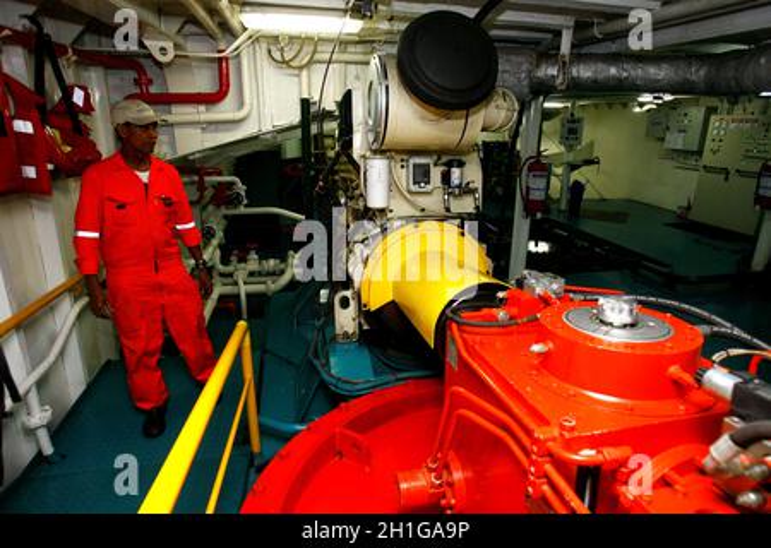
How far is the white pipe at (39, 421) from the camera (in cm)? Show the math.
Edges: (36, 388), (39, 451)
Real span ≈ 34.6 cm
Span in the image = √((39 − 36)² + (451 − 388)²) = 63 px
Focal length ≈ 440 px
Distance from the camera = focal length × real span / span in the image = 440 × 34.6 / 63 = 241.7 cm
